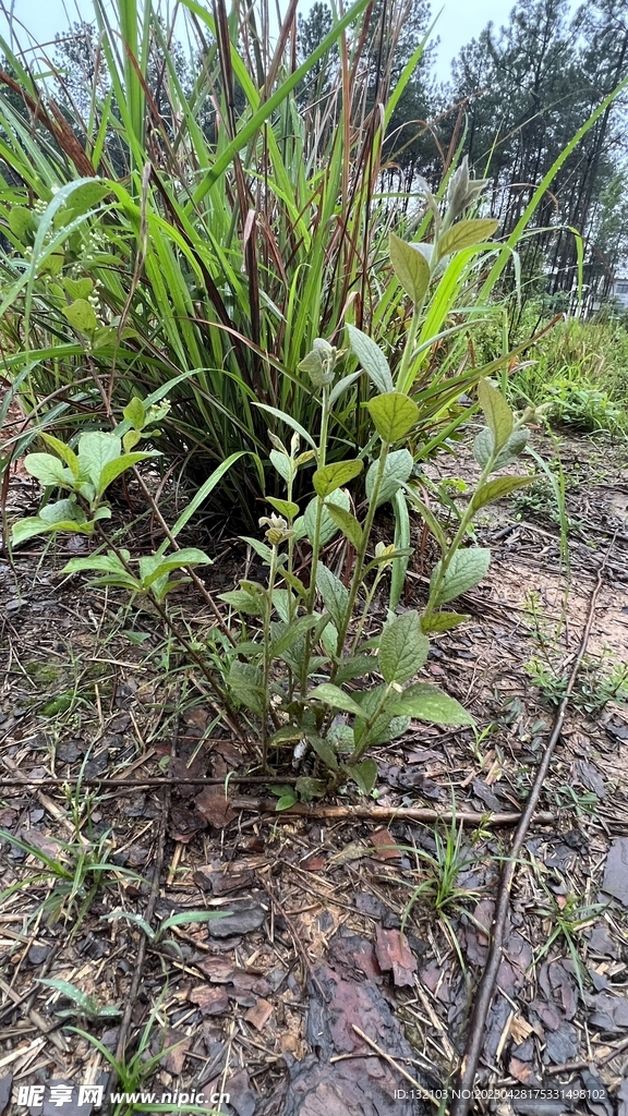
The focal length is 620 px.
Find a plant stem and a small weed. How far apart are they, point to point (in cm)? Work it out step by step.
Plant stem: at (266, 657), depth ≈ 39.9 cm
Small weed: at (443, 880), depth ≈ 41.0 cm
Gap in the image plane ≈ 18.9 cm
Depth gap = 41.0 - 39.9 = 1.1 cm
Straight-line distance = √(gap in the image plane² + depth gap²) = √(18.9² + 1.1²) = 18.9 cm
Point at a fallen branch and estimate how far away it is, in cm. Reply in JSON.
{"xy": [379, 814], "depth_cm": 45.1}
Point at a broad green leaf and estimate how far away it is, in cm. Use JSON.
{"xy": [431, 705], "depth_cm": 35.2}
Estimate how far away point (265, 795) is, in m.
0.46
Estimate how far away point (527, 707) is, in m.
0.56
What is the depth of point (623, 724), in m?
0.56
